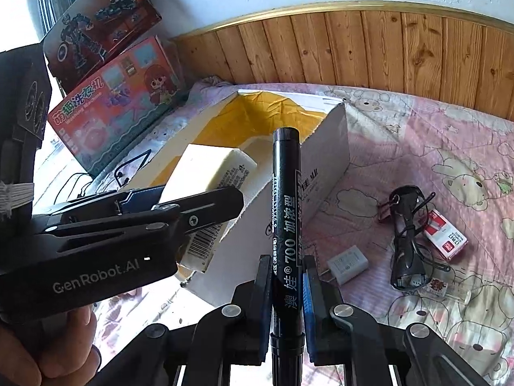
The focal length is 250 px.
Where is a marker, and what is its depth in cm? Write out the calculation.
Position in the image: (286, 231)
Edge pixels: (271, 262), (302, 262)
Size in pixels = 302 - 271 = 31 px
Real size ≈ 1.4 cm
Depth = focal length * real size / size in pixels = 250 * 1.4 / 31 = 11.3 cm
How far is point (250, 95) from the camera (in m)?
0.42
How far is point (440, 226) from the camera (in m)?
0.27
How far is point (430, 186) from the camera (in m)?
0.33
